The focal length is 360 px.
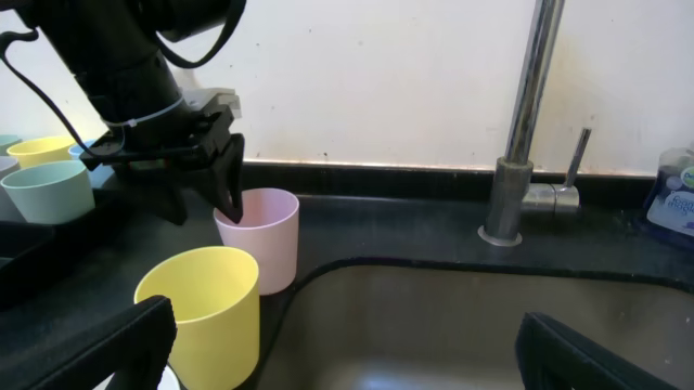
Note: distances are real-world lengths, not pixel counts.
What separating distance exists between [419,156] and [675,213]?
11.35 inches

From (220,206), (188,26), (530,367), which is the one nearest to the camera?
(530,367)

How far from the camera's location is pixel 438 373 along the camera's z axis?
1.215 feet

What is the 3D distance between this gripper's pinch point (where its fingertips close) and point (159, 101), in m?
0.210

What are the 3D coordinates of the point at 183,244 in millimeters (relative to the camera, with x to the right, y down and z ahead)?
(-190, 54, 417)

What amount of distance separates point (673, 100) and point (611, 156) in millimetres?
85

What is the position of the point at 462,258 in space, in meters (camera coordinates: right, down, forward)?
(0.125, 0.064, 0.377)

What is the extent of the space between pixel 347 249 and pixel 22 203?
1.130ft

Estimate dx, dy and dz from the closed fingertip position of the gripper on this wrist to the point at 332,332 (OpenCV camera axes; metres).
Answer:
(-0.014, 0.104, 0.270)

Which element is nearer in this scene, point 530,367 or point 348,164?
point 530,367

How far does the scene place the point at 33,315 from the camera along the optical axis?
0.320m

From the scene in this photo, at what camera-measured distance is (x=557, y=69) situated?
0.416m

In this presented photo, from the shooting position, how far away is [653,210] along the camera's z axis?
40.7 cm

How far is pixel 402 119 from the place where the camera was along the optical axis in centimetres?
46.4

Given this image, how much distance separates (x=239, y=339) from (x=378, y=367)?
204 mm

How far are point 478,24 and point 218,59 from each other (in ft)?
1.060

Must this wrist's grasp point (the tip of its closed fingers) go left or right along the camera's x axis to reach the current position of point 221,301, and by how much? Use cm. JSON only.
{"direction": "left", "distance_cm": 9.5}

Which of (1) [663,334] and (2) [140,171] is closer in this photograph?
(2) [140,171]

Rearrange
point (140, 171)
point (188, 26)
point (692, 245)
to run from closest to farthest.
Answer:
point (188, 26) → point (140, 171) → point (692, 245)

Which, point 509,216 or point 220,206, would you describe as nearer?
point 220,206

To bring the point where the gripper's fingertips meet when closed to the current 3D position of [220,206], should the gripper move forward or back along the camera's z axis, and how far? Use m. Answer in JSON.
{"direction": "forward", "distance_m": 0.183}

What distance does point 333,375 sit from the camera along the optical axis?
35.8cm

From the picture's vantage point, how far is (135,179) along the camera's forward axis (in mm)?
261

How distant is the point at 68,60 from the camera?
0.202 metres

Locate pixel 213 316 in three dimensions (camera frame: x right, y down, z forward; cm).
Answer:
(-7.7, 6.9, 20.6)

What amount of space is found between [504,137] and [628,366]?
0.432 metres

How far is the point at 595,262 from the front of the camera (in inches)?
14.47
